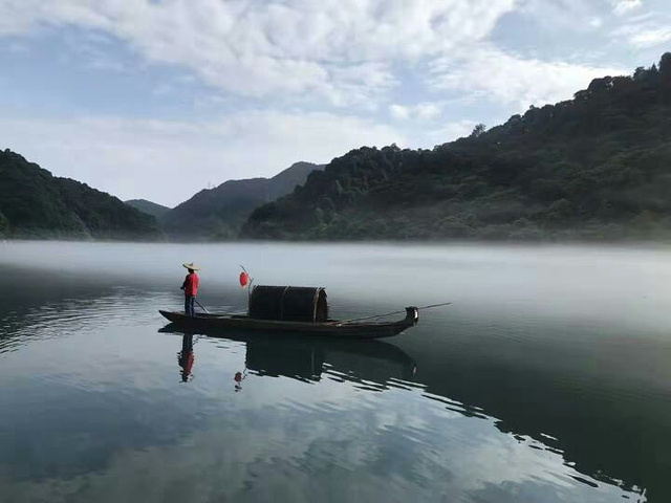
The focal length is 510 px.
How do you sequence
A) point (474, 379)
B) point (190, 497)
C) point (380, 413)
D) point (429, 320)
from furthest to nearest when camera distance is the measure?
1. point (429, 320)
2. point (474, 379)
3. point (380, 413)
4. point (190, 497)

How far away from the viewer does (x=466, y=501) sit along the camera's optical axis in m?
12.0

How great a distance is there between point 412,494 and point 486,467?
2767 mm

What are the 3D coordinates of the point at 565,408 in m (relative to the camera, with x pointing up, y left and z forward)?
(-5.76, -8.46, 18.89)

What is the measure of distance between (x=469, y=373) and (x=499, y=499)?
459 inches

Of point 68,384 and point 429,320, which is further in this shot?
point 429,320

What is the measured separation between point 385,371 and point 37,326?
22673mm

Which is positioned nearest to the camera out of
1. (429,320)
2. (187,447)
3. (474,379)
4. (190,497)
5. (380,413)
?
(190,497)

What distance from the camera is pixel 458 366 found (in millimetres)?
24969

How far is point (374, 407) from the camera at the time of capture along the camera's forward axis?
61.1 feet

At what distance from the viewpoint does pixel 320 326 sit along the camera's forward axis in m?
29.6

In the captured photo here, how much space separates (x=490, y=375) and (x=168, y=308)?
2900 centimetres

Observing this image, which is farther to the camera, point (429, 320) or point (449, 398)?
point (429, 320)

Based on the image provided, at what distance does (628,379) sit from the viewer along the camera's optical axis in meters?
23.0

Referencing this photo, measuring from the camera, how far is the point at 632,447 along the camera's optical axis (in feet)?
50.6

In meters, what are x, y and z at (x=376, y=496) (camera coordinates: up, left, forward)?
(-5.69, -0.96, 11.94)

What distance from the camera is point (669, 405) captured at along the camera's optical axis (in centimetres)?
1939

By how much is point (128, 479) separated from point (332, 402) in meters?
8.14

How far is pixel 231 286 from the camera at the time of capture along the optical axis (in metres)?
62.5

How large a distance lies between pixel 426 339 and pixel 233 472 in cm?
2078

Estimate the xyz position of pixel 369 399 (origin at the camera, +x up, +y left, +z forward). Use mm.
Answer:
(-5650, -1298, 19562)

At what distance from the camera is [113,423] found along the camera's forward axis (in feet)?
52.2

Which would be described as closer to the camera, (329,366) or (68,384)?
(68,384)
